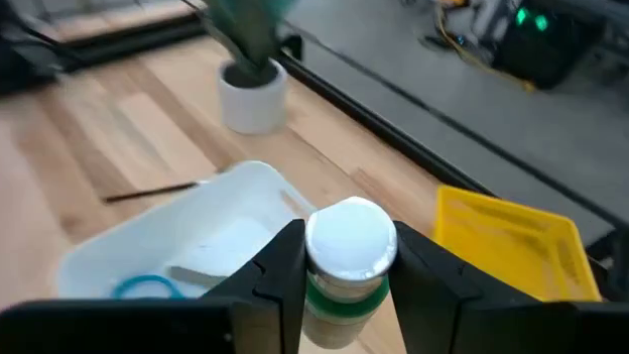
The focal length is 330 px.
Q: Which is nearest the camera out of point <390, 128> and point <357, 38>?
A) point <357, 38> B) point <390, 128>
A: B
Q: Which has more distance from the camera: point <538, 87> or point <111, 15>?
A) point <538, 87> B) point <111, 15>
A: A
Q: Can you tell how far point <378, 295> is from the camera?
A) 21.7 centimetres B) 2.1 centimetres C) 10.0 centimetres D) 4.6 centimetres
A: C
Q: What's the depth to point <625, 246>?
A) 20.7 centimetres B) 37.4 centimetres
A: B
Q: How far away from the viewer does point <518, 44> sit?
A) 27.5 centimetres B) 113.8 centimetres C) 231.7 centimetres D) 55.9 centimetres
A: C
